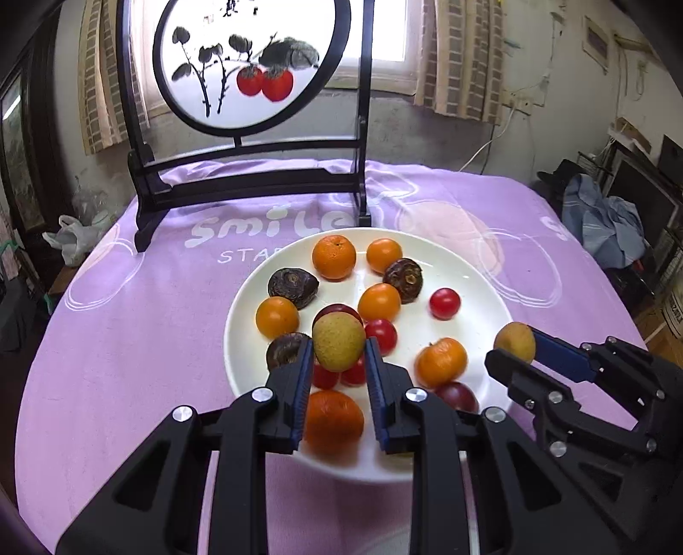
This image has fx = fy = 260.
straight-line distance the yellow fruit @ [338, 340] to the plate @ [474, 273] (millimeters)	206
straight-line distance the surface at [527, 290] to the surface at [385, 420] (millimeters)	302
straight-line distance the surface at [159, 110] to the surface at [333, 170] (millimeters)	880
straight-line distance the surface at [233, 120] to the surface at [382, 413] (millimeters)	363
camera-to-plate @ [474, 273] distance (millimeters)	253
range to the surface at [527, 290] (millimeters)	270
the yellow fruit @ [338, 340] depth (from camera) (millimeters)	110
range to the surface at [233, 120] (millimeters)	282
